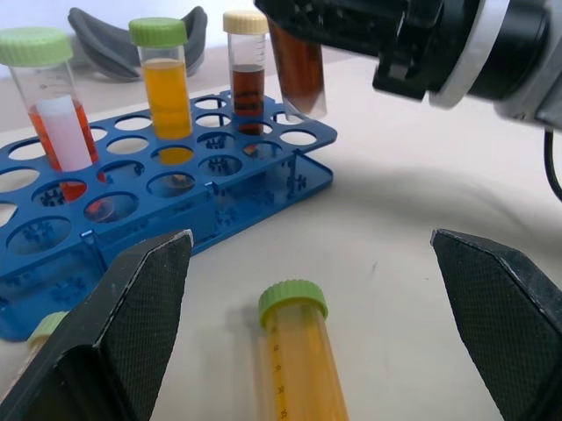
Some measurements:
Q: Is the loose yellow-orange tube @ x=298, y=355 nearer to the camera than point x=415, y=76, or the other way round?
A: loose yellow-orange tube @ x=298, y=355
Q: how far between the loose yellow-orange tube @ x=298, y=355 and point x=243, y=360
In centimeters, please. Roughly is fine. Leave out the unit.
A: 4
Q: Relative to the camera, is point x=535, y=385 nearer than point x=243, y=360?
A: Yes.
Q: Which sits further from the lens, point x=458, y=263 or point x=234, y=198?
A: point x=234, y=198
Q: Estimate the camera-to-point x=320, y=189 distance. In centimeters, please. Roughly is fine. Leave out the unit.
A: 28
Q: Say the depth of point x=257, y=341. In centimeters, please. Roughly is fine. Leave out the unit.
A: 18
